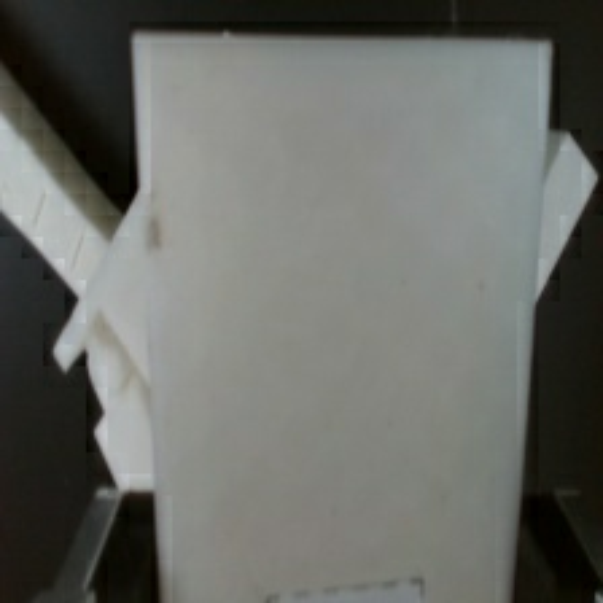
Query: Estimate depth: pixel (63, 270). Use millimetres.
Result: 194
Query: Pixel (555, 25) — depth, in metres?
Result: 0.218
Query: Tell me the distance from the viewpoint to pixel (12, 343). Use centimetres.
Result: 23.0
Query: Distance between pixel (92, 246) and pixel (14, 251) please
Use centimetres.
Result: 6.2
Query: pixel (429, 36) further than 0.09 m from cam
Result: yep
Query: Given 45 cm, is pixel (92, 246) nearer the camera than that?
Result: yep
